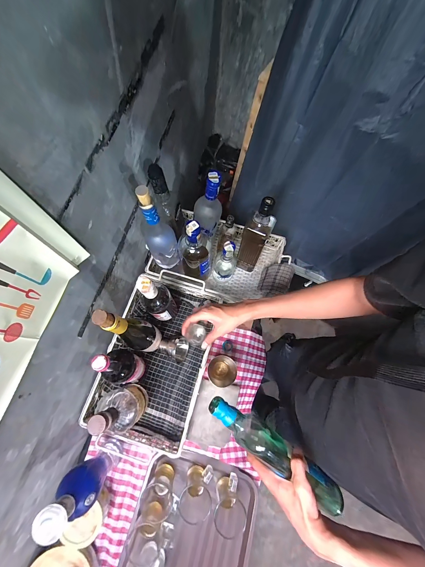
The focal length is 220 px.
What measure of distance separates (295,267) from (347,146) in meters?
0.478

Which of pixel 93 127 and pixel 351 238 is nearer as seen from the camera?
pixel 93 127

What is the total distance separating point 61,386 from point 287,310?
1.595 ft

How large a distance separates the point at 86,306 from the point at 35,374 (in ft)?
0.454

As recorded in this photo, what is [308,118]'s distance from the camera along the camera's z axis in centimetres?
50.6

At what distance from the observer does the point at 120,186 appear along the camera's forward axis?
1.471 feet

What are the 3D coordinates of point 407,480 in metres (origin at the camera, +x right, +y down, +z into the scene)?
(0.205, 0.207, 0.228)

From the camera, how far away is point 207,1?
2.155ft

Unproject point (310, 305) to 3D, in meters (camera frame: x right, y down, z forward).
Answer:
(0.205, 0.048, 0.464)

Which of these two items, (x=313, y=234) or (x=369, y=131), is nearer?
(x=369, y=131)

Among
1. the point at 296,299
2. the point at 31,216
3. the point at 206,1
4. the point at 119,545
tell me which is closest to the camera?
the point at 31,216

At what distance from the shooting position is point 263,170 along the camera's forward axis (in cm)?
63.9

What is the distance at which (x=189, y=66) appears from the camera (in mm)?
627

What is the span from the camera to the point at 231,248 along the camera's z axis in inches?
21.19

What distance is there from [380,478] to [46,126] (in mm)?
581

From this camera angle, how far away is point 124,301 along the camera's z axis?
0.602m

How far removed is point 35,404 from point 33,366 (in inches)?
3.11

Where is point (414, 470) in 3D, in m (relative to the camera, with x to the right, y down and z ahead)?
(0.206, 0.192, 0.222)

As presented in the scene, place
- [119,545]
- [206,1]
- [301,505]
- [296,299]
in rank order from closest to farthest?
[301,505], [296,299], [119,545], [206,1]

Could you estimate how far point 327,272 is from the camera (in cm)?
87.8

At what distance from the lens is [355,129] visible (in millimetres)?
486

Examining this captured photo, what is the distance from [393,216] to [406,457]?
0.549 metres

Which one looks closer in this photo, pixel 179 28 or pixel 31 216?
pixel 31 216
